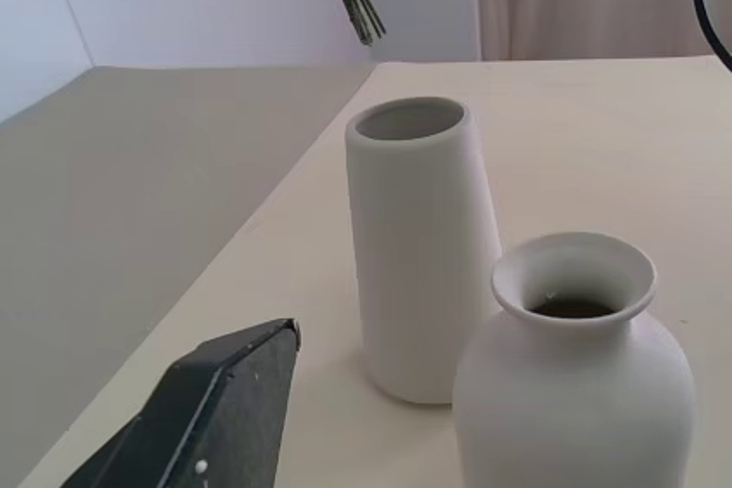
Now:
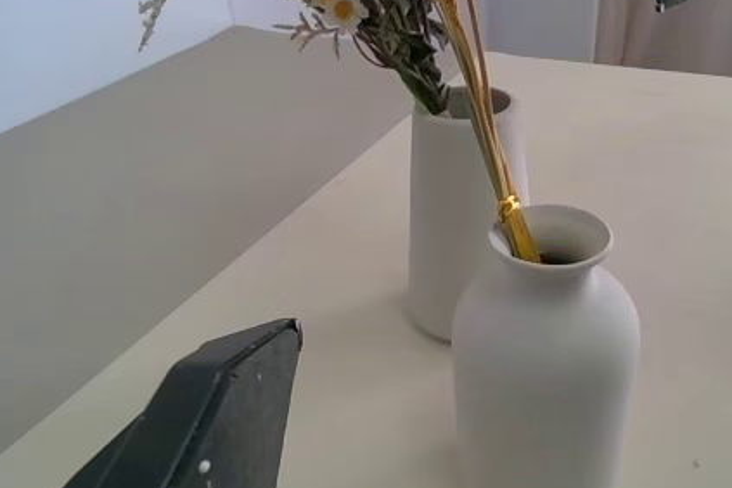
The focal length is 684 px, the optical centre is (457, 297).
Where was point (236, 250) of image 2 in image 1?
[143, 328]
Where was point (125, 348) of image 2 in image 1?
[21, 481]
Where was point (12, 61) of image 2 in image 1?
out of view
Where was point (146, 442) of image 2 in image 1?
on the gripper
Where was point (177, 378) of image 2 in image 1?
on the gripper
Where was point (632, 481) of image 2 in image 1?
out of view
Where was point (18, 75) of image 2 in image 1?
out of view
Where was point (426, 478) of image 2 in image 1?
out of view
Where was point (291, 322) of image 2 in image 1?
on the gripper
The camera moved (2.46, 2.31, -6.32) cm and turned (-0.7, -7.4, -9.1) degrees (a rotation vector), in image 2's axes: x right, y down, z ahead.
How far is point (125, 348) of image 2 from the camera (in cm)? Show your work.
Same point in image 1: (21, 481)
Lens distortion: too large to triangulate
Depth by eye ≈ 41.9 cm
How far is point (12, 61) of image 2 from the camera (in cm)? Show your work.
Same point in image 1: out of view, so can't triangulate
Depth by eye ≈ 69.3 cm
